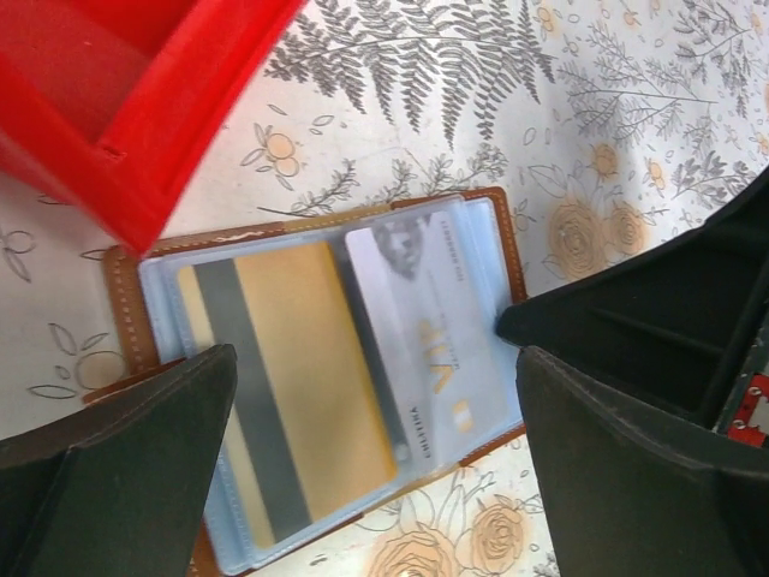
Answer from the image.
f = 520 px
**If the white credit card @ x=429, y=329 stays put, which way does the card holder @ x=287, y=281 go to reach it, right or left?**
Right.

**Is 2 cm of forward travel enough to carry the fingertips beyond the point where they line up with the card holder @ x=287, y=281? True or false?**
False.

